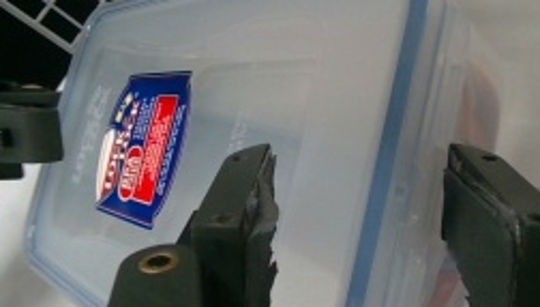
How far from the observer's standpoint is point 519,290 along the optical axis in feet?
0.218

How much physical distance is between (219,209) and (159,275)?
0.014 m

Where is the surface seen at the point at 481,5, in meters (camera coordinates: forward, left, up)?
(0.183, -0.087, 0.061)

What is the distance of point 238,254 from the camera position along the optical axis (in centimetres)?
7.0

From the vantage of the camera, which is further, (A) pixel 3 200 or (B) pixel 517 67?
(A) pixel 3 200

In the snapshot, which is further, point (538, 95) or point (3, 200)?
point (3, 200)

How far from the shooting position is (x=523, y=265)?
0.215ft

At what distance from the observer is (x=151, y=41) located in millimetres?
213

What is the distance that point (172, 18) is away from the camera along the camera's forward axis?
0.201 m

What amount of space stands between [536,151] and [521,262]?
9.0 centimetres

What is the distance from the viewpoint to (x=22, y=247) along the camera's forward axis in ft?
1.225

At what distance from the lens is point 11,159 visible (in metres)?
0.213

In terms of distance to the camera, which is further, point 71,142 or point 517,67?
point 71,142

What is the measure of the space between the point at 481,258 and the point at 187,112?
0.431ft

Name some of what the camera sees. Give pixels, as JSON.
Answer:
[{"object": "container", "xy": [296, 59]}]

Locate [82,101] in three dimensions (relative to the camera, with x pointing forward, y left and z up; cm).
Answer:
(25.3, 9.6, 2.7)

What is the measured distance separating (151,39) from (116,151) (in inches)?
2.06

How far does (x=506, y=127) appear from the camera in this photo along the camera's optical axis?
0.495ft
